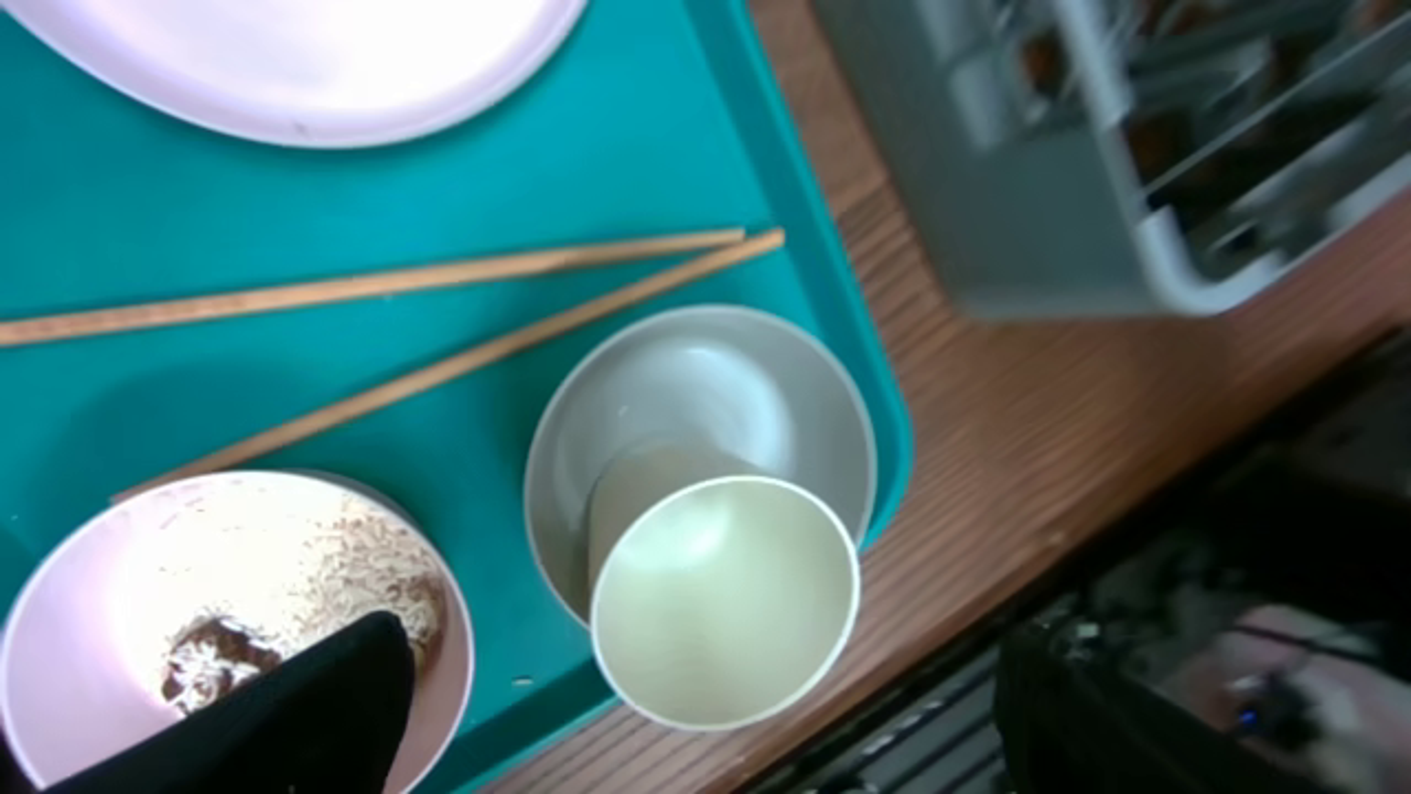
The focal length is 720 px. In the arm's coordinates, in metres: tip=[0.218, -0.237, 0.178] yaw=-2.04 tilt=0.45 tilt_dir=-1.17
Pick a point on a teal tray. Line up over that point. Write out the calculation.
Teal tray: pixel (640, 144)
Going straight down, the gripper lands at: (565, 443)
Error right in the picture ≈ 0.028 m
Error up in the picture ≈ 0.105 m
Picture right, in the arm's axes = (cos(yaw), sin(yaw)) = (cos(-2.04), sin(-2.04)) = (-0.452, -0.892)
Picture up, in the arm's axes = (-sin(yaw), cos(yaw)) = (0.892, -0.452)
Move = error right * picture right + error up * picture up = 0.028 * (-0.452, -0.892) + 0.105 * (0.892, -0.452) = (0.081, -0.072) m
New position = tip + move = (0.218, -0.237) + (0.081, -0.072) = (0.299, -0.309) m
Distance to move = sqrt(0.081^2 + (-0.072)^2) = 0.108 m
Lined up before moving (within 0.02 m)? 0.108 >= 0.02, so no
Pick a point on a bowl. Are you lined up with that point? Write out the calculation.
Bowl: pixel (84, 706)
Going straight down, the gripper lands at: (565, 443)
Error right in the picture ≈ -0.141 m
Error up in the picture ≈ -0.071 m
Picture right, in the arm's axes = (cos(yaw), sin(yaw)) = (cos(-2.04), sin(-2.04)) = (-0.452, -0.892)
Picture up, in the arm's axes = (-sin(yaw), cos(yaw)) = (0.892, -0.452)
Move = error right * picture right + error up * picture up = -0.141 * (-0.452, -0.892) + (-0.071) * (0.892, -0.452) = (0.000, 0.158) m
New position = tip + move = (0.218, -0.237) + (0.000, 0.158) = (0.218, -0.079) m
Distance to move = sqrt(0.000^2 + 0.158^2) = 0.158 m
Lined up (within 0.02 m)? 0.158 >= 0.02, so no
